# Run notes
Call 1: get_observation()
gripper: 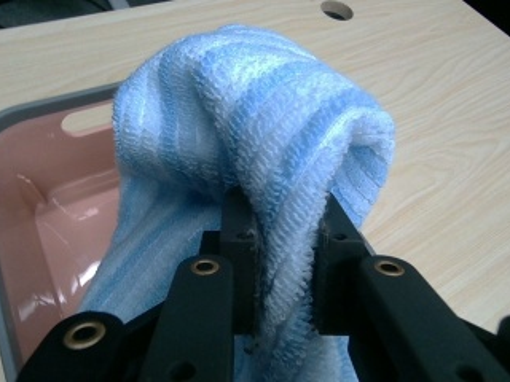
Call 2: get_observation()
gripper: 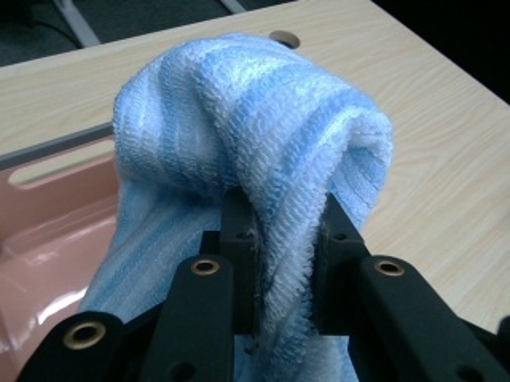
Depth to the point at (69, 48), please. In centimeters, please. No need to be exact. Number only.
137

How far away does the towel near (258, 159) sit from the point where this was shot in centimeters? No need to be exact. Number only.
9

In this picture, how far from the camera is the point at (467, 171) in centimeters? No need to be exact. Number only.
46

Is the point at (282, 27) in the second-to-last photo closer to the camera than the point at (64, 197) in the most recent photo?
no

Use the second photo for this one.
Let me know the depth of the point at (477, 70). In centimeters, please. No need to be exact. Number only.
75

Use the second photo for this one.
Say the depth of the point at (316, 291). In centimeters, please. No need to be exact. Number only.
8

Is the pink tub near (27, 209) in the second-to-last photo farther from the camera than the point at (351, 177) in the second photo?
yes

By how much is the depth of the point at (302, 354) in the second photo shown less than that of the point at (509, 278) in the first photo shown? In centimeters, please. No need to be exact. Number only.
24

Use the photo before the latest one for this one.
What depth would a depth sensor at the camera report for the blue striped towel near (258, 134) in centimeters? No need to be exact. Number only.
9

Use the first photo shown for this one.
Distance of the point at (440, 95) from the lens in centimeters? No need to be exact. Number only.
45

